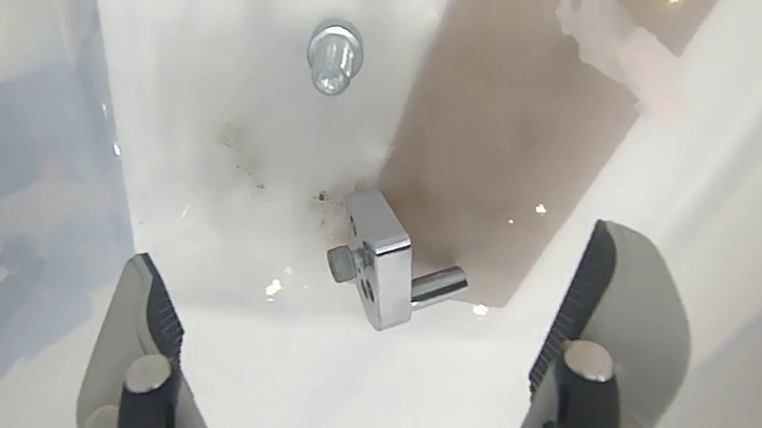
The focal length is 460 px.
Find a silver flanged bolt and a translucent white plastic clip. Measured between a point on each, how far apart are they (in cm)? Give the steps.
Silver flanged bolt: pixel (332, 55), depth ≈ 10.9 cm
Translucent white plastic clip: pixel (616, 41), depth ≈ 10.9 cm
Gap in the image plane ≈ 6.8 cm
Depth gap = 10.9 − 10.9 = 0.0 cm
Total distance = √(gap in the image plane² + depth gap²) = √(6.8² + 0.0²) = 6.8 cm
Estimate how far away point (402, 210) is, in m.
0.141
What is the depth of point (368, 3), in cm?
10.2
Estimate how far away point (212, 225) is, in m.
0.142
